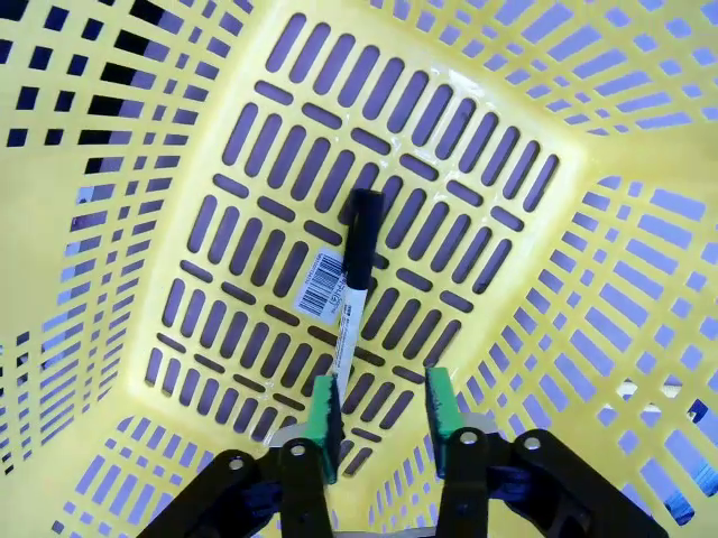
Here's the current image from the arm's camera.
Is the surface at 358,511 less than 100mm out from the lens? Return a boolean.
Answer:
false
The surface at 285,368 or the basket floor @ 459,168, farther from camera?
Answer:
surface at 285,368
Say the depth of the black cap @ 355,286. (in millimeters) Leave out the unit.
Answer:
204
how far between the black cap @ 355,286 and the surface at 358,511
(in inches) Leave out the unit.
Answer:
6.6
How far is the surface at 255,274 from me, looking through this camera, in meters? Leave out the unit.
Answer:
0.220
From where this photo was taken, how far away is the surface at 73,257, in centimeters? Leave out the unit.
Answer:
13.9
